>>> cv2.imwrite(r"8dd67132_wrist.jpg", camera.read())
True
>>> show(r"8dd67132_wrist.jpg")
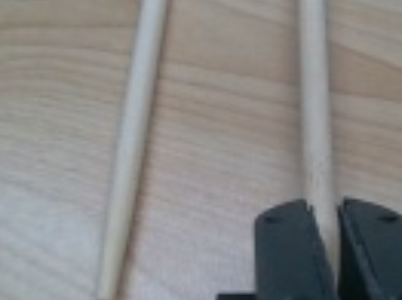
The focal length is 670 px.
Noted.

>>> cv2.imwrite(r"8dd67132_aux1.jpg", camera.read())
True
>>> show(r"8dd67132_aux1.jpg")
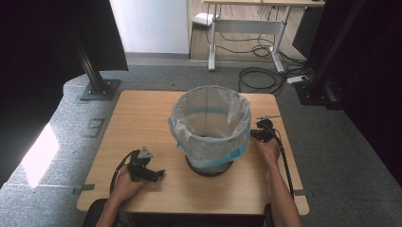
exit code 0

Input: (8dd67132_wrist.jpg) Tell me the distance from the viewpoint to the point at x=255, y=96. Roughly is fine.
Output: 0.14 m
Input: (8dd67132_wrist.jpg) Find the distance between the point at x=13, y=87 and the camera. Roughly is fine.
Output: 0.16 m
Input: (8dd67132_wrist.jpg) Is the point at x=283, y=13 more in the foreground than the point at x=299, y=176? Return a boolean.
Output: False
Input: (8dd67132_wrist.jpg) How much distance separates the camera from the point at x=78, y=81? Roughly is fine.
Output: 0.15 m
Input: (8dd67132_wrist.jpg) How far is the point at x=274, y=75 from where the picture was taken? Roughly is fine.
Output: 0.14 m
